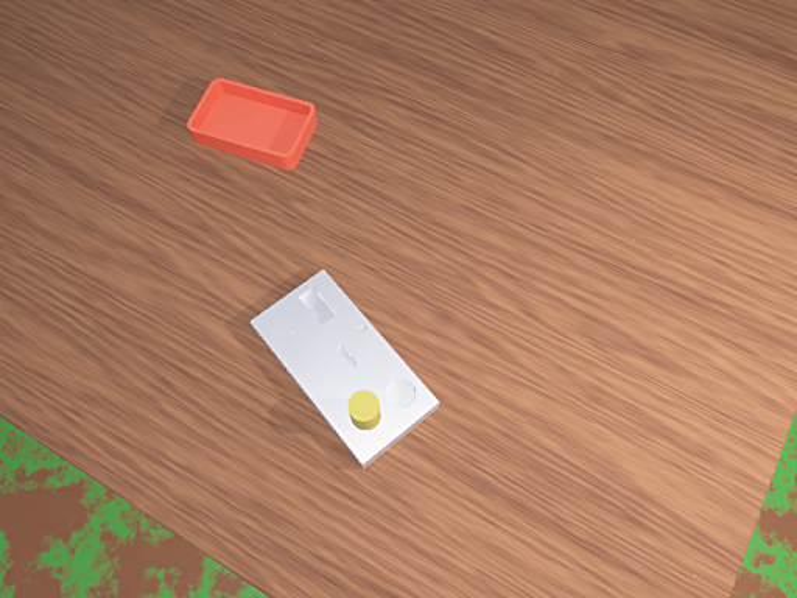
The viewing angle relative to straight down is 25 deg.
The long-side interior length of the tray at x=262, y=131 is 128 mm.
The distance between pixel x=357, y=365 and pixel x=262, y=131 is 327 mm.
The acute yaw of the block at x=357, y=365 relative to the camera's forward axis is 37 deg.
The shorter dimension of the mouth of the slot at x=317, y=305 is 20 mm.
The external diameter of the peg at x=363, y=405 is 30 mm.
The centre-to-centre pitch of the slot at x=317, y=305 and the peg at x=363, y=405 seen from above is 130 mm.
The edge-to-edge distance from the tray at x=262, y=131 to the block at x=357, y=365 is 151 mm.
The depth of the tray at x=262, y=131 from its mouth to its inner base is 20 mm.
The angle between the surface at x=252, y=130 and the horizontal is 0 deg.
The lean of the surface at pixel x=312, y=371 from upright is 90 deg.
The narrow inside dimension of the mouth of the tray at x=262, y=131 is 74 mm.
